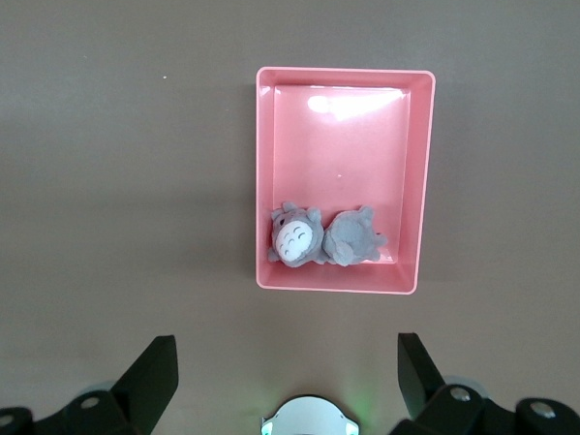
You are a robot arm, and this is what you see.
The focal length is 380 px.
Taking x to grow rightward, would the offset dx = x_object - x_centre for the pink bin @ (418,184) be negative or positive? Positive.
A crop window starts centred on the image; to move it farther from the pink bin @ (418,184), should it slide right or left? Left.
